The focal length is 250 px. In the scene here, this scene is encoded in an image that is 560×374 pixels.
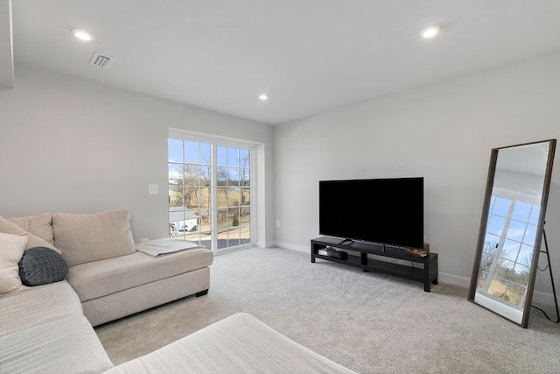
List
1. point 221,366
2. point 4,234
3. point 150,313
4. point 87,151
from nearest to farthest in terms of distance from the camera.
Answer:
1. point 221,366
2. point 4,234
3. point 150,313
4. point 87,151

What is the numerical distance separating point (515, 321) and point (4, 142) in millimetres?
4868

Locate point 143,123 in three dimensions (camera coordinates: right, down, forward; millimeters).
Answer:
(-1814, -846, 3348)

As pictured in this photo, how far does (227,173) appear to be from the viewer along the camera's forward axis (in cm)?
455

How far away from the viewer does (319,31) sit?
2068 mm

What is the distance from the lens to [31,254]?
1.91 m

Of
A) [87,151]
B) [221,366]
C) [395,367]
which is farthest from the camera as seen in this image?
[87,151]

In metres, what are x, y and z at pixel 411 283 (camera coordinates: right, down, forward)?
(1.55, 1.13, 2.97)

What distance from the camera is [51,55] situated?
7.82 feet

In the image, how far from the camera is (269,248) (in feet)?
15.8

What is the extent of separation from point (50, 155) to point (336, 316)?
131 inches

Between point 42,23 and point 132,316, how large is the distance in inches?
97.5

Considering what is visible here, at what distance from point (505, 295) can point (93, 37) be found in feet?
13.7

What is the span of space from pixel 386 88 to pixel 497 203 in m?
1.79

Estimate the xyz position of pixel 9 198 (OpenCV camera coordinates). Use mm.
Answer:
(-2656, 112, 2479)

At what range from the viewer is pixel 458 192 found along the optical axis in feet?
9.57

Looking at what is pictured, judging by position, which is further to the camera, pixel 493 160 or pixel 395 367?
pixel 493 160

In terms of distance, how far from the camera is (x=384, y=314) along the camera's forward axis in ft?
7.36

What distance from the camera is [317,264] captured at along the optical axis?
3.75 m

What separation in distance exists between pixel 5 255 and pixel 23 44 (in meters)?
1.79

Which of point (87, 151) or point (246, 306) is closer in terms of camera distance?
point (246, 306)

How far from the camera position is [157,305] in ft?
7.82
